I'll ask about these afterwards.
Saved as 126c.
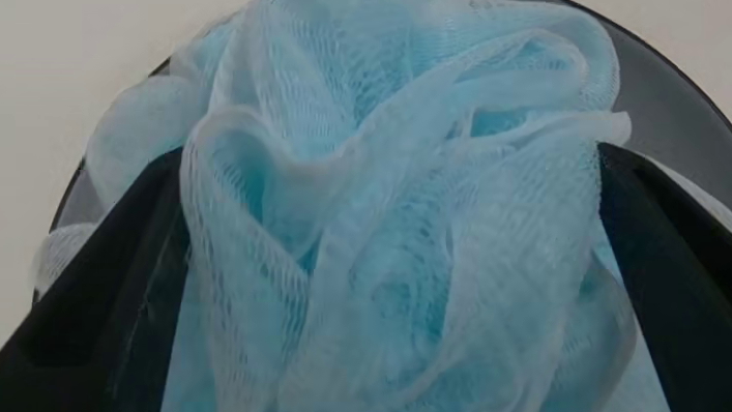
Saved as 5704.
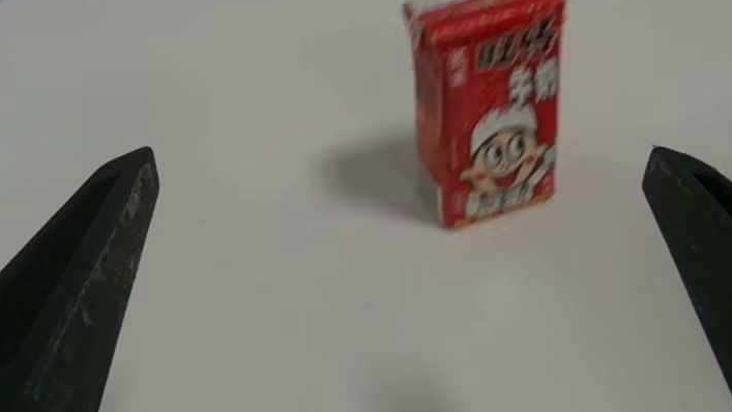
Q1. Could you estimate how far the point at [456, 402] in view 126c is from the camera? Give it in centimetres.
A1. 11 cm

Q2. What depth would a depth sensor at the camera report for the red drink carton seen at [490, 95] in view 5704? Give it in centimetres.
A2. 23 cm

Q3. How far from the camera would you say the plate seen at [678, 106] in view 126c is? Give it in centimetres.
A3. 22 cm

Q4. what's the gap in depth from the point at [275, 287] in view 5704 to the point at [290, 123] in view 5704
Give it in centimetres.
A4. 7 cm

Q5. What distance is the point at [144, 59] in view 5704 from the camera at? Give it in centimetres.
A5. 39 cm

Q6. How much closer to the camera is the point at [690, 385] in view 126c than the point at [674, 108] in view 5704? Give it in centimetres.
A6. 21 cm

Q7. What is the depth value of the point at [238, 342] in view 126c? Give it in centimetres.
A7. 10 cm

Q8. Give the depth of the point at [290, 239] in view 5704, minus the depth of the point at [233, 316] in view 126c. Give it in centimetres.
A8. 17 cm

